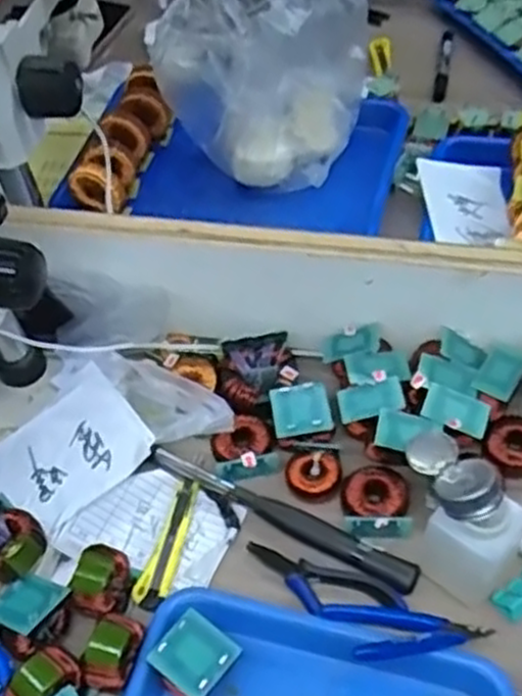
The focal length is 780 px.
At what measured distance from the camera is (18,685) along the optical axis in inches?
19.93

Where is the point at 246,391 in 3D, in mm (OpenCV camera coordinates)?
(-12, 37, 661)

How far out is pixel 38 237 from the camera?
0.67 metres

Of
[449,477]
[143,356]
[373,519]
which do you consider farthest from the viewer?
[143,356]

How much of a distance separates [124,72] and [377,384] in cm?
51.4

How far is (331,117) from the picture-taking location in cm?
82.3

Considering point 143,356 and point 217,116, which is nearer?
point 143,356

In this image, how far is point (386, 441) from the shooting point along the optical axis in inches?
23.51

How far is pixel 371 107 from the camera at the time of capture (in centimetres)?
87.0

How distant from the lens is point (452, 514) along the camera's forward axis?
0.51 m

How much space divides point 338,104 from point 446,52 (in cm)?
27.1

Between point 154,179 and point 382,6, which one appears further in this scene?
point 382,6

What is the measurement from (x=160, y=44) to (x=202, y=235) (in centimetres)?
25.5

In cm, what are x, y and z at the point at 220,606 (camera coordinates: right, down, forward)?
(-2.9, 18.6, 55.2)

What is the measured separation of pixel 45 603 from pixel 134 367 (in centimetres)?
21.7

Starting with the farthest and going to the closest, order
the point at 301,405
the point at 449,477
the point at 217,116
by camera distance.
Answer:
the point at 217,116, the point at 301,405, the point at 449,477

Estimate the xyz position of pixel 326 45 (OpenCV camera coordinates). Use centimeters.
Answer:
(6.4, -29.8, 79.1)

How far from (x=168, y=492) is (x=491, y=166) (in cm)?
50.2

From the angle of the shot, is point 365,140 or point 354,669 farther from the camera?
point 365,140

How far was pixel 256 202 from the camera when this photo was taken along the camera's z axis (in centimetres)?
83.0

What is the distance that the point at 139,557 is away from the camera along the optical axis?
1.980 feet

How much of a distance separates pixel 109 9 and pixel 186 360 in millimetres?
685

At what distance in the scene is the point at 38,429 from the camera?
638 mm
